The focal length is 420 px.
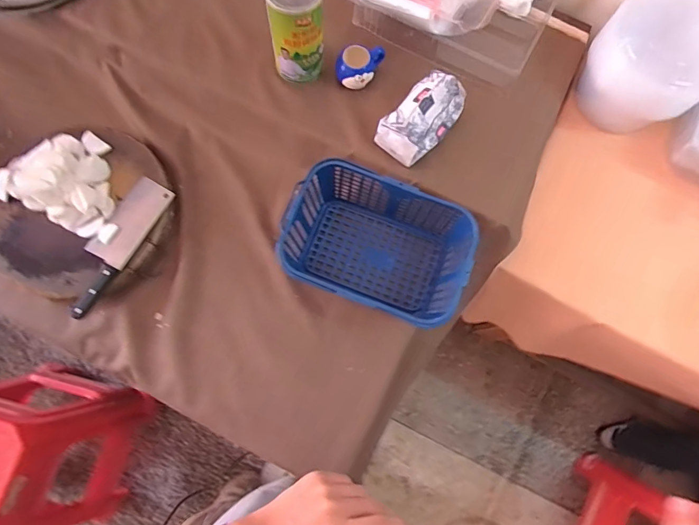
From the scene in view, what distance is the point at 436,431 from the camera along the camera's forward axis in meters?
1.450

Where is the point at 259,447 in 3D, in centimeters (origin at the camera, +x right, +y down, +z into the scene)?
(-17.2, 35.1, 80.6)

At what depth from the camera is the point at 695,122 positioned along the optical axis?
867 millimetres

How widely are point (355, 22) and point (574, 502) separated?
1615 millimetres

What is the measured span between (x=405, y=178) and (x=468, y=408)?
947mm

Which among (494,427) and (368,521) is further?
(494,427)

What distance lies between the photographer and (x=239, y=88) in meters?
0.878

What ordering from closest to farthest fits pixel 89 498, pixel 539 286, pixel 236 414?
pixel 236 414 → pixel 539 286 → pixel 89 498

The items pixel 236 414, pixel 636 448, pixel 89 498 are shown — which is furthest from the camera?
pixel 636 448

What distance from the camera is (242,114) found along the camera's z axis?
88.6cm

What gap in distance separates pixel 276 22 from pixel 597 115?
67.8cm

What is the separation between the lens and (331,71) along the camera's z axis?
880mm

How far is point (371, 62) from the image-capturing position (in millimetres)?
837

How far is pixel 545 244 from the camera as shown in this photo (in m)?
0.894

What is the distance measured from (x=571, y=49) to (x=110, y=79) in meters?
0.993

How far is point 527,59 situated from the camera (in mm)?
857

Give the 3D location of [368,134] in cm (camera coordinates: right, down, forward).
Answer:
(3.9, -25.9, 85.3)

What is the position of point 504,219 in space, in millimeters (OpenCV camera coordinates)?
(327, -91, 886)

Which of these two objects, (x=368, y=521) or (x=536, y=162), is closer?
(x=368, y=521)

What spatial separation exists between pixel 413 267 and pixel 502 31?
519mm

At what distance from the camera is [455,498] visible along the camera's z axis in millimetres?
1422

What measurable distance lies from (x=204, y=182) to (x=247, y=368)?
1.289 ft

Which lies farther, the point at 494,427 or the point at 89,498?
the point at 494,427
